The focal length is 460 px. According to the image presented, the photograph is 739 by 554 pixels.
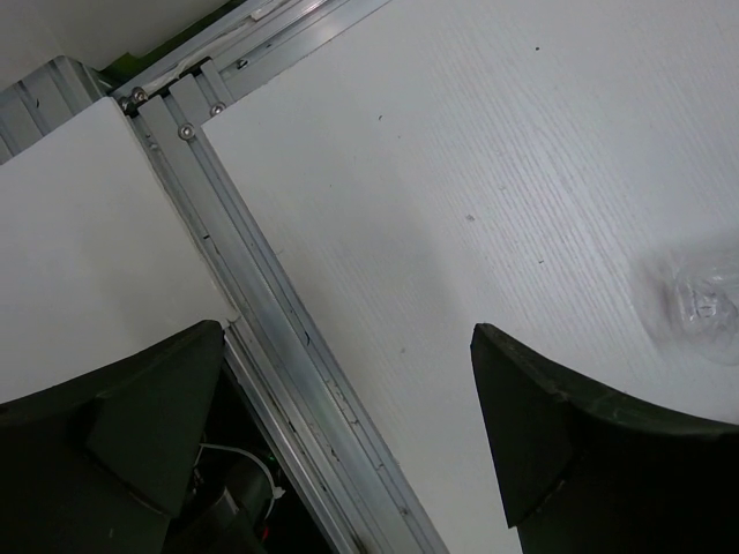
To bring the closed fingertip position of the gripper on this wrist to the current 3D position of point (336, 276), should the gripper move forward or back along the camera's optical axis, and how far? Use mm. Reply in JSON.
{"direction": "forward", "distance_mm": 175}

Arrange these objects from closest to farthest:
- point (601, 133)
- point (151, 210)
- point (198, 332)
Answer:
point (198, 332)
point (601, 133)
point (151, 210)

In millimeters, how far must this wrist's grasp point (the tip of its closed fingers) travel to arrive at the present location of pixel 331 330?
182

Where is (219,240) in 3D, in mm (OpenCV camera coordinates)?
(-106, -31, 342)

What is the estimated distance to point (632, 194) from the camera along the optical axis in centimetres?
29.9

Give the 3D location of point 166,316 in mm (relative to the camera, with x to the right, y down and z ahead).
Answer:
(-144, 26, 335)

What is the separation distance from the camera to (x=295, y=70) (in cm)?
31.3

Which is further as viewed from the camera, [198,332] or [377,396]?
[377,396]

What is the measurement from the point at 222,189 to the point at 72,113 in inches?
4.85

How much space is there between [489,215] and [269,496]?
0.253 meters

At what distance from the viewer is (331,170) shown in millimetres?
318

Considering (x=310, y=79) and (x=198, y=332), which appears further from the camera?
(x=310, y=79)

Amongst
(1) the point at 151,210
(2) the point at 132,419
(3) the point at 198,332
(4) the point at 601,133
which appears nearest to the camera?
(2) the point at 132,419

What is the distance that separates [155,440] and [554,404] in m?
0.087

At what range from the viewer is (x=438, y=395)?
1.068 feet

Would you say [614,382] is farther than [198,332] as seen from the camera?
Yes

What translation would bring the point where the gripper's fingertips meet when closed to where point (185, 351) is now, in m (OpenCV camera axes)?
(-0.041, 0.002, -0.029)

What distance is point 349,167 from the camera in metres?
0.316

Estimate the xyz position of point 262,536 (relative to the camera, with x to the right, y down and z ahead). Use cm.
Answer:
(-7.5, 19.5, 34.5)

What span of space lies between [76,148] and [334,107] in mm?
191

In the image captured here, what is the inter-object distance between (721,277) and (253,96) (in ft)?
1.118

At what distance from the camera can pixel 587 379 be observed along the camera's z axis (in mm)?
93

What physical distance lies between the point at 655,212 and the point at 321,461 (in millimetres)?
295

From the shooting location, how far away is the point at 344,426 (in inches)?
13.30

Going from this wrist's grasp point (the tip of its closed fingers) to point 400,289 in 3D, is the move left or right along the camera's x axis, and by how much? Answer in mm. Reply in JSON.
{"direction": "right", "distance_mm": 33}

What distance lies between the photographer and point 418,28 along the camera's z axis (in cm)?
30.2

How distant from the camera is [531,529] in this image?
0.097 metres
